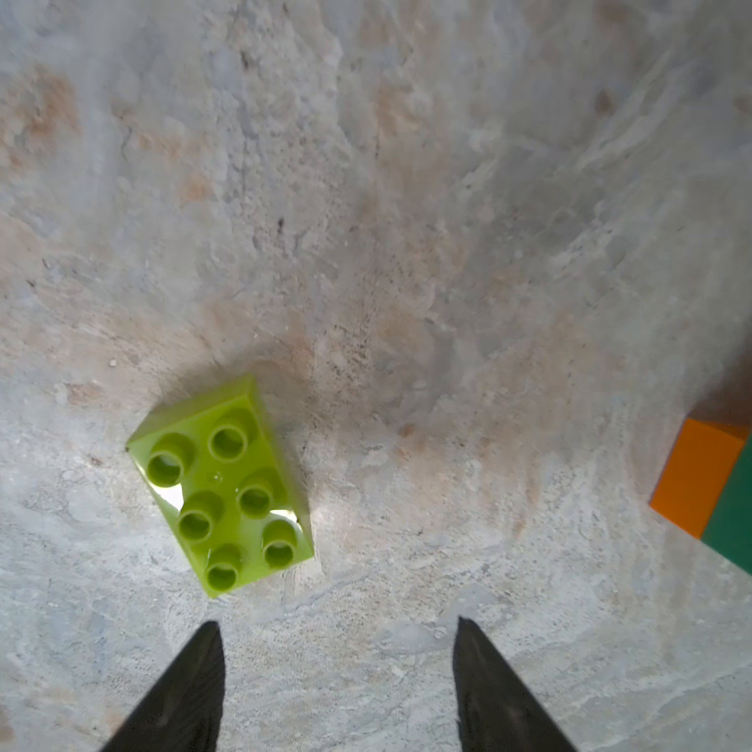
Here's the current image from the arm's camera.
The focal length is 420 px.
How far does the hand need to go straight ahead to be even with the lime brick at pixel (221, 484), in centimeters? ~2 cm.
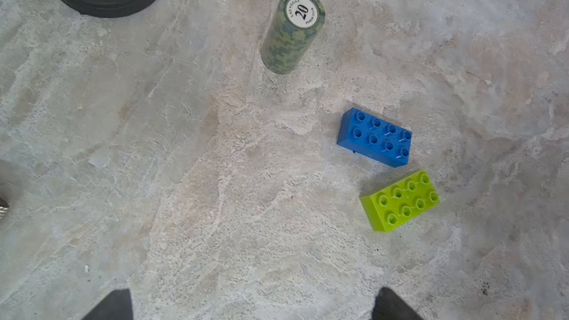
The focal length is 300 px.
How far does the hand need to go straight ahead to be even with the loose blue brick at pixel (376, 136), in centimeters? ~17 cm.
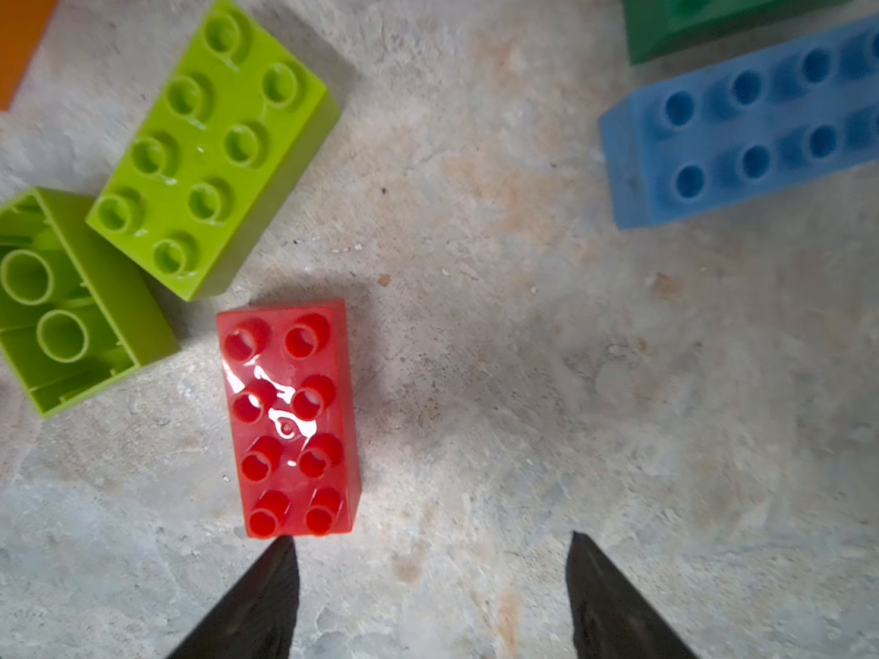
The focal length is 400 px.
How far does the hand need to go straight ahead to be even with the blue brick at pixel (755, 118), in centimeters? ~5 cm.
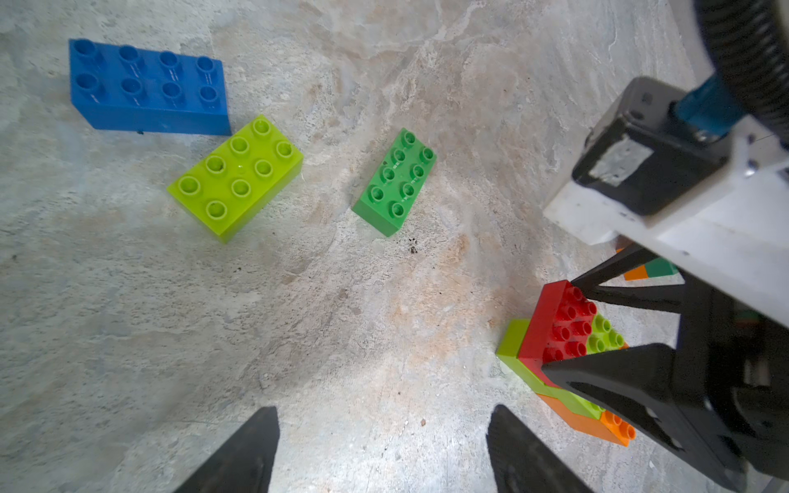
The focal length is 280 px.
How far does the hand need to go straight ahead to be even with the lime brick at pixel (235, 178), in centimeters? ~8 cm.
